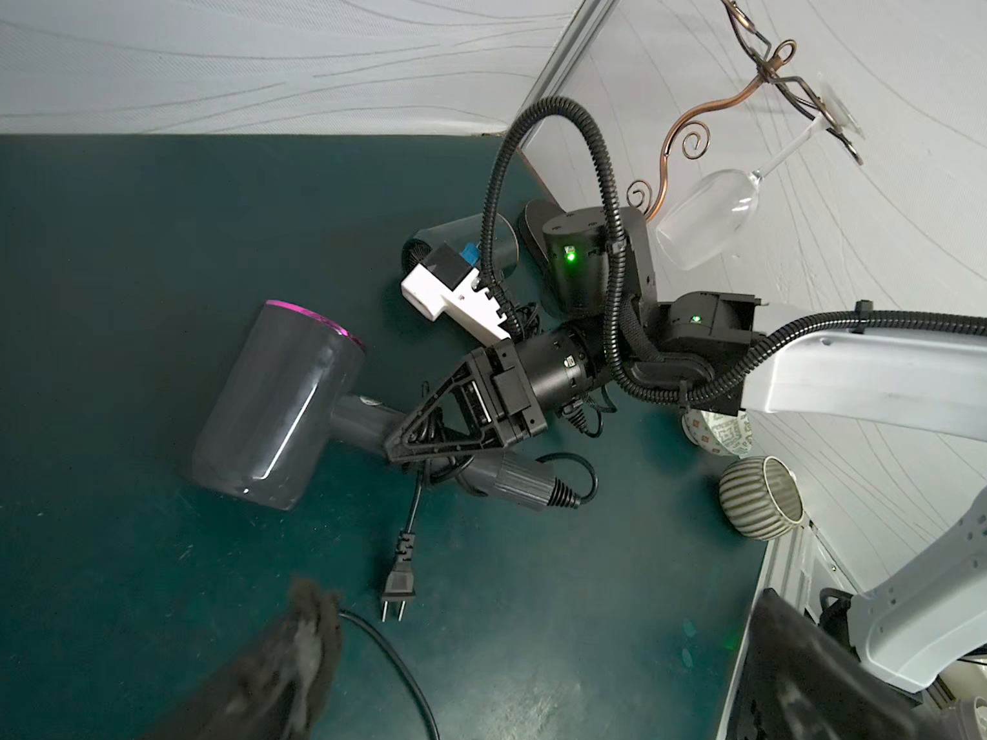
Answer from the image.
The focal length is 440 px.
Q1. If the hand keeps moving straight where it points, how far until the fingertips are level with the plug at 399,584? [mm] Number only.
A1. 152

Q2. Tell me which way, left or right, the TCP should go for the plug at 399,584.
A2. left

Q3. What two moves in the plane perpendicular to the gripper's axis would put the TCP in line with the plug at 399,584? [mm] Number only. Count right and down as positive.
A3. -101, 179

